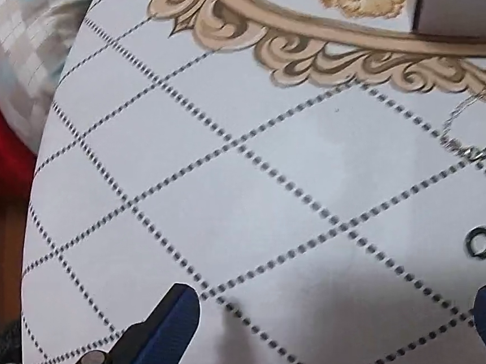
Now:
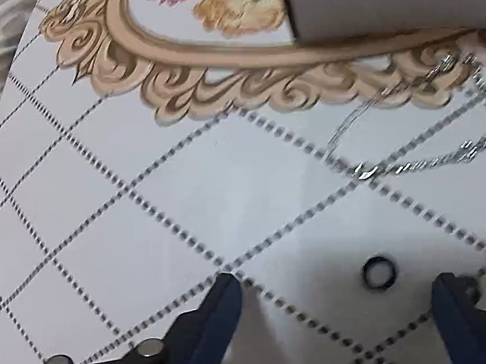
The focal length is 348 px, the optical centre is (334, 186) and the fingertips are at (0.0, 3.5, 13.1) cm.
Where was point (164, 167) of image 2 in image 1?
[280, 126]
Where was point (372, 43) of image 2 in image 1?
[477, 45]
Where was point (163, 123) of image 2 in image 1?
[279, 85]
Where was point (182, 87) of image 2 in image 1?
[301, 55]
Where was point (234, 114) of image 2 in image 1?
[356, 87]
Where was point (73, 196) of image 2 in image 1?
[166, 145]
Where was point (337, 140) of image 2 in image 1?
[450, 124]
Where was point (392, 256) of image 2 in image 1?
out of view
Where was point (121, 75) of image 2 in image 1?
[229, 34]
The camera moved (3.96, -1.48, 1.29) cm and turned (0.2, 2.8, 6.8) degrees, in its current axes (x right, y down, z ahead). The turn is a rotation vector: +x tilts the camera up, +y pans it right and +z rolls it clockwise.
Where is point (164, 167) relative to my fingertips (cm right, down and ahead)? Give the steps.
In image 1: (280, 126)
Lens distortion: too large to triangulate
Estimated depth ≈ 13.9 cm
Right of the camera ≈ -7.4 cm
Down from the camera ≈ -0.8 cm
From the fingertips = (right, down, depth) - fingertips = (-7.4, -0.8, 13.9) - (0.0, 3.5, 13.1) = (-7.4, -4.3, 0.8) cm
Between the fingers? no
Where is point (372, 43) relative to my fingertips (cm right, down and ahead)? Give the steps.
In image 1: (477, 45)
Lens distortion: too large to triangulate
Estimated depth ≈ 14.6 cm
Right of the camera ≈ 1.7 cm
Down from the camera ≈ -6.4 cm
From the fingertips = (right, down, depth) - fingertips = (1.7, -6.4, 14.6) - (0.0, 3.5, 13.1) = (1.7, -9.9, 1.5) cm
Between the fingers? no
